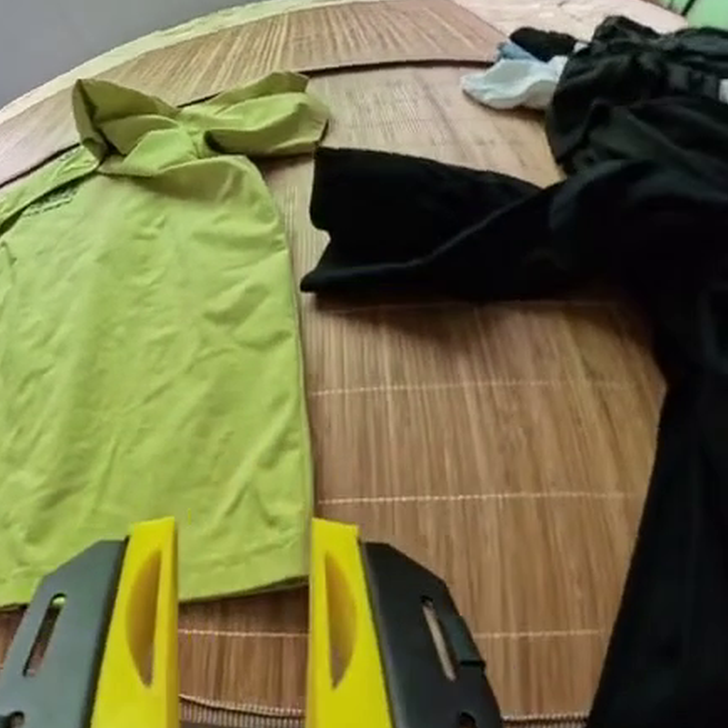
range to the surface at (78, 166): 22.9 inches
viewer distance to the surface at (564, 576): 7.7 inches
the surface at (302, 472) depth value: 9.2 inches
